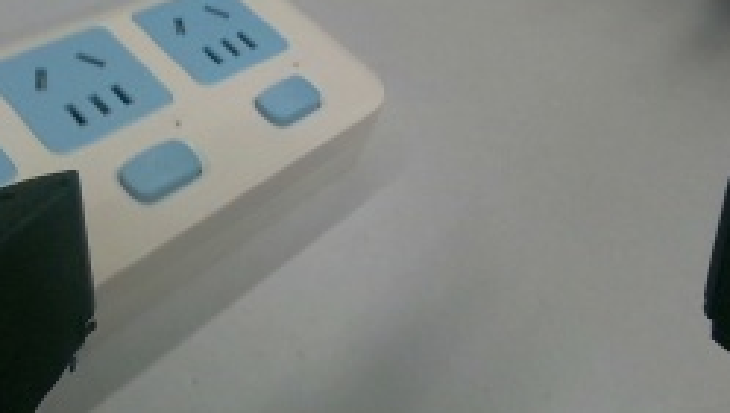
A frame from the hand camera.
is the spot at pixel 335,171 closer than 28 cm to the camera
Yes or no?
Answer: yes
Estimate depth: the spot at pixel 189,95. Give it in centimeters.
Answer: 16.4 cm
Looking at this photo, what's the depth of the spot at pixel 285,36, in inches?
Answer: 7.4 in
